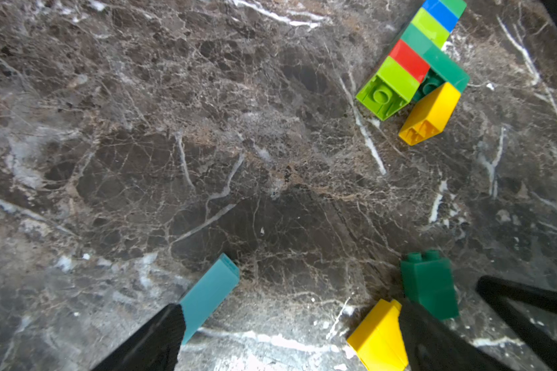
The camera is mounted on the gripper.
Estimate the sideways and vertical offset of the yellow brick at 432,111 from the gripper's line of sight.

Before approaching the yellow brick at 432,111, the arm must first move 4.2 inches right and 2.3 inches up.

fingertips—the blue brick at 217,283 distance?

The blue brick at 217,283 lies roughly 1.7 inches from the fingertips.

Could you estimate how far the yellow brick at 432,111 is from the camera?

Looking through the camera, the yellow brick at 432,111 is about 6.5 inches away.

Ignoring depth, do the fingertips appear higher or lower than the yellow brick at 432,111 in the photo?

The fingertips are lower in the photo.

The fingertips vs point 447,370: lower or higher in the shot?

The fingertips are higher in the shot.

